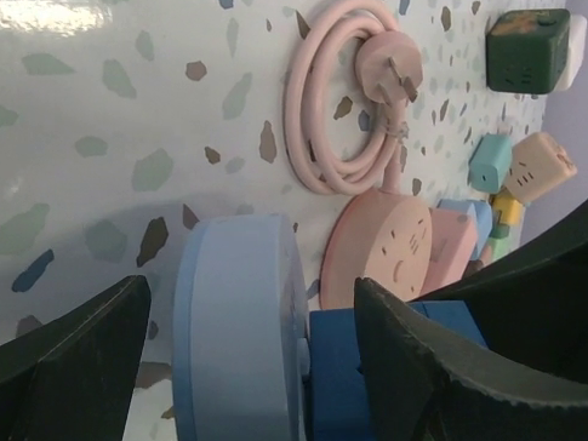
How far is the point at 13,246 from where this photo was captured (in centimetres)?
14.1

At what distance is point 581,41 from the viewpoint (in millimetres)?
481

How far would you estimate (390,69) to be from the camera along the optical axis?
0.831ft

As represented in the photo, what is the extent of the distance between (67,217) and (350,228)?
170mm

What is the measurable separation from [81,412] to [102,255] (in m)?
0.080

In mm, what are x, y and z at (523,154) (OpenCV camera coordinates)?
(239, -69, 498)

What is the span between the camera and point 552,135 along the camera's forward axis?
702 millimetres

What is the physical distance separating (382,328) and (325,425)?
3.9 cm

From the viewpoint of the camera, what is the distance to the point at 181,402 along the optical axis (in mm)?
118

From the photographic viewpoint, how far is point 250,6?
19.5 centimetres

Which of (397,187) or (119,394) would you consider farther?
(397,187)

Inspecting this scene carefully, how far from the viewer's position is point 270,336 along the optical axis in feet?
0.398

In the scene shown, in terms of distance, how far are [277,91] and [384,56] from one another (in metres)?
0.069

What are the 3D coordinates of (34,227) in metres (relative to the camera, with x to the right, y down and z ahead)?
(-0.082, 0.002, 0.145)

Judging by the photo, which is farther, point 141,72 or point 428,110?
point 428,110

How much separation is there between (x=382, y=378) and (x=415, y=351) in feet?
0.089

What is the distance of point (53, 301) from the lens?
0.156m

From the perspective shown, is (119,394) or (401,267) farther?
(401,267)

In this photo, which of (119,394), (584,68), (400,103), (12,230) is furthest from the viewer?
(584,68)

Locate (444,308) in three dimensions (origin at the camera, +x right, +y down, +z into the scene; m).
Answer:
(0.054, 0.032, 0.174)

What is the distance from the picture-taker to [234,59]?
0.195 metres

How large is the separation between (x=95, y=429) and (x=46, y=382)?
2.8 centimetres

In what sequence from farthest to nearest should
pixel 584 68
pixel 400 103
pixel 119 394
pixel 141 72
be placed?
pixel 584 68, pixel 400 103, pixel 141 72, pixel 119 394
